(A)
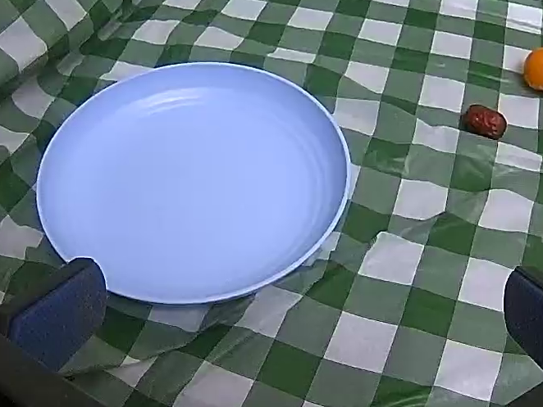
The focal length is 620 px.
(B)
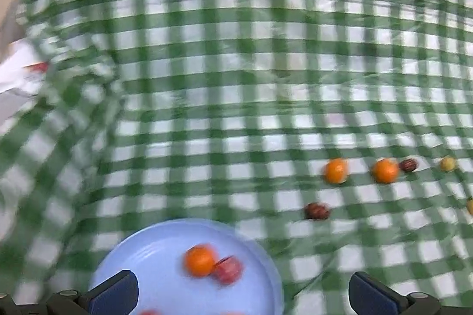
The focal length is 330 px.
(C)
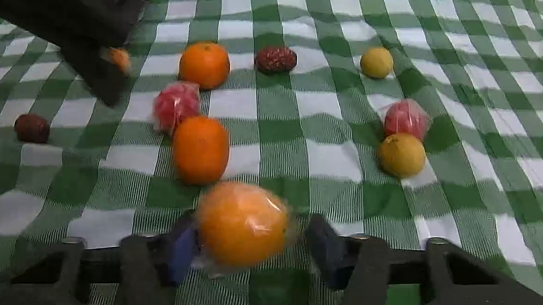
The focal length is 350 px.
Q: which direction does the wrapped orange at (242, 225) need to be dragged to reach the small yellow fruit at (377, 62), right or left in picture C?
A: Right.
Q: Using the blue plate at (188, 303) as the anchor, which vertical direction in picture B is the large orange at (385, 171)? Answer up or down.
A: Up.
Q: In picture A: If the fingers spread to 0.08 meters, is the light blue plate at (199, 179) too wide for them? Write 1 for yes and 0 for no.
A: 1
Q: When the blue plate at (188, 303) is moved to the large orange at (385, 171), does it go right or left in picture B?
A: Right.
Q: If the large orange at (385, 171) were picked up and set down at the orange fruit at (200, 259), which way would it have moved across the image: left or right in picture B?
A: Left.
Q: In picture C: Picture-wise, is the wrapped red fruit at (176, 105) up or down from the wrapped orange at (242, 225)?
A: Up.
